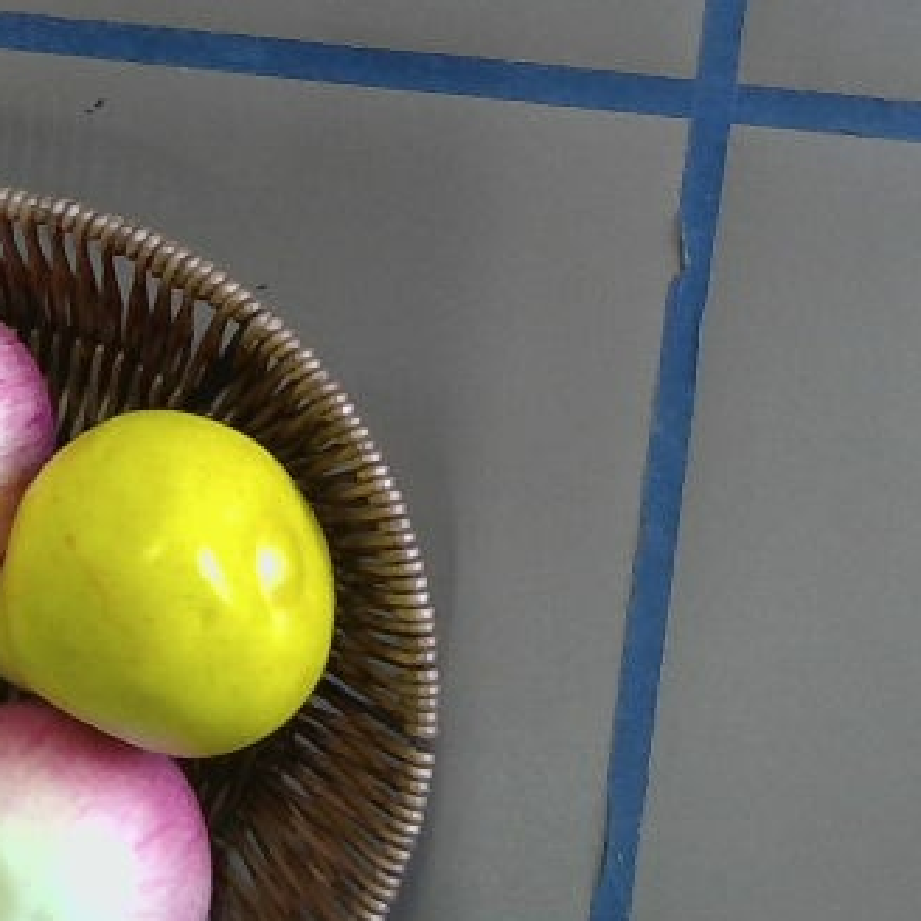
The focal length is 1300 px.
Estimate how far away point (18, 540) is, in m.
0.266
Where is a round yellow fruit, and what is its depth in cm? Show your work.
Location: (164, 591)
Endpoints: (14, 521), (329, 640)
Size in the image = sqrt((329 - 14)^2 + (640 - 521)^2) = 337 px
Real size ≈ 7.1 cm
Depth = focal length * real size / size in the image = 1300 * 7.1 / 337 = 27.4 cm
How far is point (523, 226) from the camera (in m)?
0.329
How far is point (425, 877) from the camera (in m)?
0.336
